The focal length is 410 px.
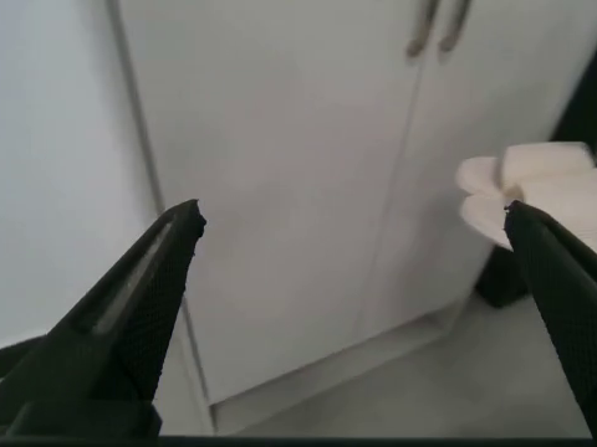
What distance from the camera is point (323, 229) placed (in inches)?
13.50

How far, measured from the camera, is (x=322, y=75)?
9.91 inches

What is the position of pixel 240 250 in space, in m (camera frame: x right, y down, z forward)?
(-0.044, 0.020, 0.308)

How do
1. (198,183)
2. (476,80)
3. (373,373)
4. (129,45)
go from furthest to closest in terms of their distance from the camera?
(373,373) > (476,80) > (198,183) > (129,45)

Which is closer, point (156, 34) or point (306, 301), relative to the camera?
point (156, 34)

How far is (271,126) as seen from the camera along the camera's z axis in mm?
255

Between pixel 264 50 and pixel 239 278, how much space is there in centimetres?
17.6

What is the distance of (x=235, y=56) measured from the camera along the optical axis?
0.218 metres

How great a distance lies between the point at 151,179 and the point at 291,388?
1.480 ft

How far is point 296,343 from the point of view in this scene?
17.60 inches

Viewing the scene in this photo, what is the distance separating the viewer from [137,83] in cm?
20.1

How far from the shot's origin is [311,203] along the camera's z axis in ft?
1.036

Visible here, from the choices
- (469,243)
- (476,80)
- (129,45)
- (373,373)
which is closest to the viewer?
(129,45)

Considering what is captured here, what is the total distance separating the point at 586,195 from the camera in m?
0.215

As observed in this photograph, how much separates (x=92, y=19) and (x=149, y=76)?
0.033 m

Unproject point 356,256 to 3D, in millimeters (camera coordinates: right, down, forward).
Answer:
(56, 32, 394)

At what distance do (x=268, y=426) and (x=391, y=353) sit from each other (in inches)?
9.41

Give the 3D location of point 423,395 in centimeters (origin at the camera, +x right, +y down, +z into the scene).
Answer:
(20.2, 28.0, 63.9)

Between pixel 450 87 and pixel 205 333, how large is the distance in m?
0.290

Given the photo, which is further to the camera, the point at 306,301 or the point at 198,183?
the point at 306,301

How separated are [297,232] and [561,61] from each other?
317mm

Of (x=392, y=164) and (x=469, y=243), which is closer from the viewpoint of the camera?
(x=392, y=164)

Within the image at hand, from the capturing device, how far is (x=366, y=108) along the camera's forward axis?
287 millimetres
